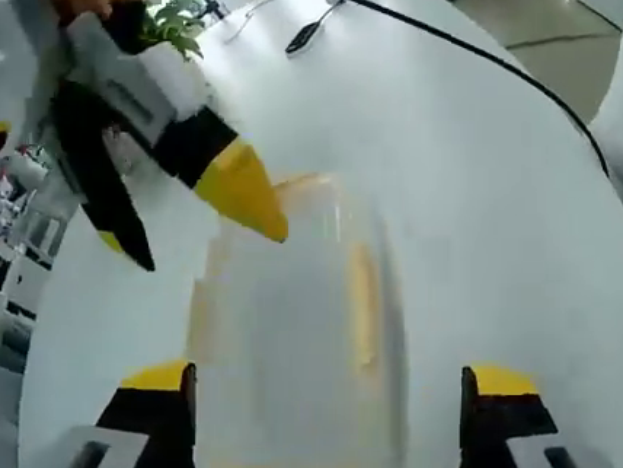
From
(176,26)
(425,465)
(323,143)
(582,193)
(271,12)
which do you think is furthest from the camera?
(271,12)

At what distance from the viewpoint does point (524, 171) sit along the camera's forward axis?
0.637ft

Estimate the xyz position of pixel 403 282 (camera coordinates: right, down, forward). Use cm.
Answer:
(6.4, 3.4, 20.6)

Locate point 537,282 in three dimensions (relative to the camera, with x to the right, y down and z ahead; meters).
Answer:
(0.143, 0.032, 0.156)

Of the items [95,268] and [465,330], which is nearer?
[465,330]

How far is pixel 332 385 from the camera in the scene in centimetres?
19.2

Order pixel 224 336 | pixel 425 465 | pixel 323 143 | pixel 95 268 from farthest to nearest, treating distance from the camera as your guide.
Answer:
pixel 95 268, pixel 323 143, pixel 224 336, pixel 425 465

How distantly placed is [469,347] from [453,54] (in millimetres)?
330

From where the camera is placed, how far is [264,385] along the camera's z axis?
21.5 centimetres

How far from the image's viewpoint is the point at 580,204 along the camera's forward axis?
15.8 centimetres

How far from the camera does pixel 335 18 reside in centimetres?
54.5

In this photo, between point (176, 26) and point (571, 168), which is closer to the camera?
point (571, 168)

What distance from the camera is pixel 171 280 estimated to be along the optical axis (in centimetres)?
33.7

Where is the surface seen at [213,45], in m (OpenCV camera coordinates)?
(-0.404, -0.740, 1.019)

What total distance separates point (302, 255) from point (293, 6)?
91.4 centimetres

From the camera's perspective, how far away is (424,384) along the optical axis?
0.538 feet

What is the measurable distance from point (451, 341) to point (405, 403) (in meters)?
0.048

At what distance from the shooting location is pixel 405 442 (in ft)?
0.490

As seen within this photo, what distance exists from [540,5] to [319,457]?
297.6 cm

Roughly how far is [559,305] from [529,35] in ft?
7.251

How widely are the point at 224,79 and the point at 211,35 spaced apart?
88.7cm

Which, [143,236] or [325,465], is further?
[143,236]

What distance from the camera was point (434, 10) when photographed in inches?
15.11
